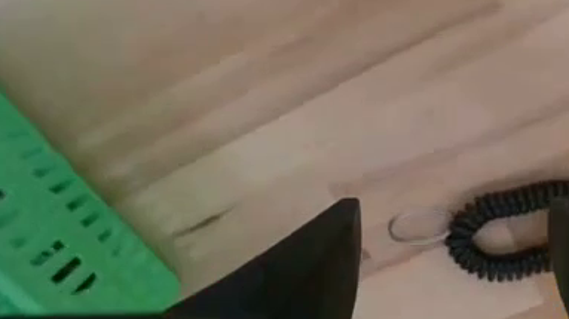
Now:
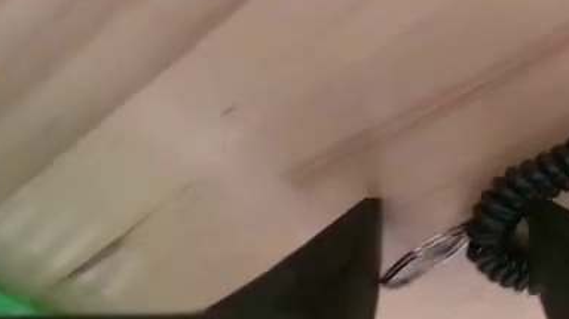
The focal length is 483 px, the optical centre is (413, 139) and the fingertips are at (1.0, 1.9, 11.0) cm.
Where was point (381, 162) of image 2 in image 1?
[395, 187]
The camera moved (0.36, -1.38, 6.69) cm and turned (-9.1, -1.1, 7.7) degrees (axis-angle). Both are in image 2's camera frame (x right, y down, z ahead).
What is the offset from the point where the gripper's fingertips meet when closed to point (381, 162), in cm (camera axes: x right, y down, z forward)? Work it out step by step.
Match in image 1: (395, 187)
Lens distortion: small
Corrected for the turn = (395, 187) rotated by (9.1, 1.1, -7.7) degrees = (406, 112)
Disparity in y = 112 − 162 = -50 px
Pixels from centre = 112 − 139 = -27 px
Depth = (focal length × move down − pixels from centre × move ahead) ÷ disparity = (483 × (-1.38) − (-27) × 6.69) ÷ (-50) = (-666.54 − (-180.63)) ÷ (-50) = -485.91 ÷ (-50) = 9.7 cm
Right of the camera = (x − centre x) × depth ÷ focal length = (381 − 413) × 9.7 ÷ 483 = -0.6 cm
Down from the camera = (y − centre y) × depth ÷ focal length = (162 − 139) × 9.7 ÷ 483 = 0.5 cm
Offset = (right, down, depth) − fingertips = (-0.6, 0.5, 9.7) − (1.0, 1.9, 11.0) = (-1.6, -1.4, -1.3) cm
Between the fingers? maybe
